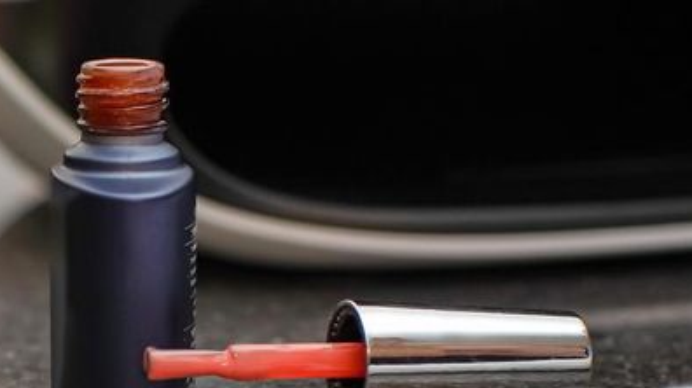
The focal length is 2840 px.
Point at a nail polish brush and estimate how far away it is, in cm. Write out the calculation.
Position in the image: (415, 359)
Edge pixels: (144, 364), (591, 359)
Apparent size = √((591 − 144)² + (364 − 359)²) = 447 px
True size ≈ 7.4 cm
Depth = focal length × true size / apparent size = 2840 × 7.4 / 447 = 47.0 cm
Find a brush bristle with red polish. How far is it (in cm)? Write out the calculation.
Position in the image: (259, 360)
Edge pixels: (144, 366), (364, 359)
Apparent size = √((364 − 144)² + (366 − 359)²) = 220 px
True size ≈ 3.6 cm
Depth = focal length × true size / apparent size = 2840 × 3.6 / 220 = 46.5 cm
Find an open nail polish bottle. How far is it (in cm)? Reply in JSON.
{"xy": [119, 254], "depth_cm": 45.8}
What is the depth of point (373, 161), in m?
0.613
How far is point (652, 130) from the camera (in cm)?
62.6
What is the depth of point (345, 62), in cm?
62.7
